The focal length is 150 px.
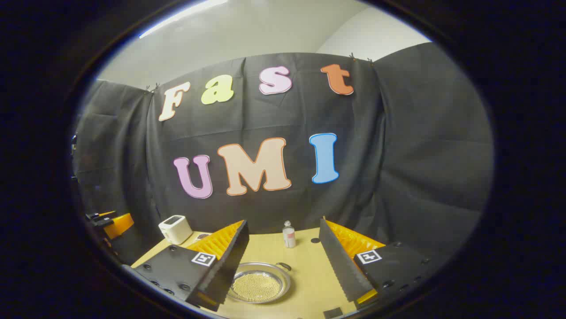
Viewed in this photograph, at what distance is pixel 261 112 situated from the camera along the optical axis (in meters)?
0.713

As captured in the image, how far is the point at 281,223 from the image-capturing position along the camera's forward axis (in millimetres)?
817

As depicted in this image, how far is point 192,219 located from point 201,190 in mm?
285

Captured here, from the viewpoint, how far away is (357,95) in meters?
0.720

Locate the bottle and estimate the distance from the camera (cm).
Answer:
[288,234], 62.9 cm

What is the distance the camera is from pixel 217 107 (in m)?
0.700

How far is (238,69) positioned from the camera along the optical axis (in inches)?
26.10

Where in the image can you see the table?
[309, 270]

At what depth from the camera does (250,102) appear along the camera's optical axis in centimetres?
69.7

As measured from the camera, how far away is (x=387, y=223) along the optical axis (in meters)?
0.682

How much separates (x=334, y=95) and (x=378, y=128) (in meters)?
0.375

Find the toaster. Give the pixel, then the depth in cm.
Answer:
(176, 228), 61.6 cm

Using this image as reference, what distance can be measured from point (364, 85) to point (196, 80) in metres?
1.110

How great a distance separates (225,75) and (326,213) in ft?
3.883

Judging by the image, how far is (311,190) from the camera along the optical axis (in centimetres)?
80.1

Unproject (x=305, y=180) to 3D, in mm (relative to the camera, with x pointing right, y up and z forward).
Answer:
(123, -113, 788)

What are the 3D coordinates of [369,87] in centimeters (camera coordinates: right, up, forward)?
(57.2, 56.8, 69.0)
